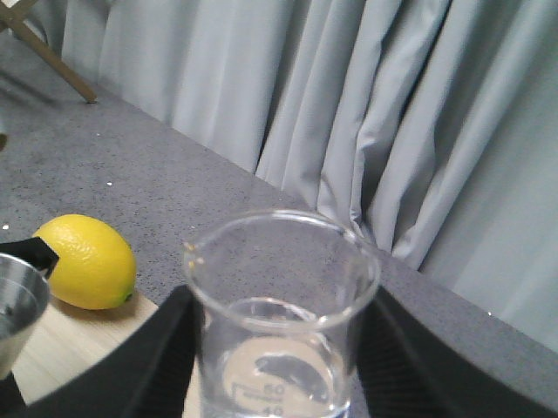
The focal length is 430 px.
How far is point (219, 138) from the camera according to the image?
71.0cm

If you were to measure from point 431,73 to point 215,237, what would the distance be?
448 millimetres

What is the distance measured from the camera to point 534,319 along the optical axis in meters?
0.526

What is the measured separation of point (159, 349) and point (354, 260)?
0.061 m

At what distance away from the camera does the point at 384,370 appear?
93 mm

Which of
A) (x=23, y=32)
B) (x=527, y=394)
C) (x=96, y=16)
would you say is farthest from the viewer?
(x=96, y=16)

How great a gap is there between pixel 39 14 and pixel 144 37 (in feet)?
1.034

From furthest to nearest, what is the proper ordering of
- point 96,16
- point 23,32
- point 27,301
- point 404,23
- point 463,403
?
1. point 96,16
2. point 23,32
3. point 404,23
4. point 27,301
5. point 463,403

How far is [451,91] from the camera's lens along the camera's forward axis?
0.503m

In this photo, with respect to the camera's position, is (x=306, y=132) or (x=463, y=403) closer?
(x=463, y=403)

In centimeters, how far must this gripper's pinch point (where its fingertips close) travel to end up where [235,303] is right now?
2.2

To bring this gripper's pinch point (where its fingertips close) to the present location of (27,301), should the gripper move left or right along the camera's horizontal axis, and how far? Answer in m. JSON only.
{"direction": "left", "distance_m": 0.090}

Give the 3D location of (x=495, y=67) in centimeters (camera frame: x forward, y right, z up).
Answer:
(47.1, 23.4, 14.5)

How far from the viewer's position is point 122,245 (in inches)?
13.11

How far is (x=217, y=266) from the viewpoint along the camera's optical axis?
12.4 cm

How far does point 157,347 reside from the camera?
0.270 feet

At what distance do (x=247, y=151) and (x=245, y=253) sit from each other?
56.9cm

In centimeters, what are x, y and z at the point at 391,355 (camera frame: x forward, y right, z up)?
(8.9, 2.3, -3.2)

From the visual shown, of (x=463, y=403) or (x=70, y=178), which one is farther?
(x=70, y=178)

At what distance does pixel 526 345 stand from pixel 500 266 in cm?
9.6

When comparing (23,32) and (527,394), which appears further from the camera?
(23,32)

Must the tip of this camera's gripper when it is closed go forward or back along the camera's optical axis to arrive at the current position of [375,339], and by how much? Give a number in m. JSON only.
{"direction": "back", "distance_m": 0.018}

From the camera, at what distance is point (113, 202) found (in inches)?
20.12

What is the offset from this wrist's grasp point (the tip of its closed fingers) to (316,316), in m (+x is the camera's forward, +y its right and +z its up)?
(0.023, 0.010, -0.007)

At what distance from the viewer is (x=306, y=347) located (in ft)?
0.327

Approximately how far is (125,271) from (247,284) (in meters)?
0.222

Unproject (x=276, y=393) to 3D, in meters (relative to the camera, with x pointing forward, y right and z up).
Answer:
(0.105, -0.001, -0.047)
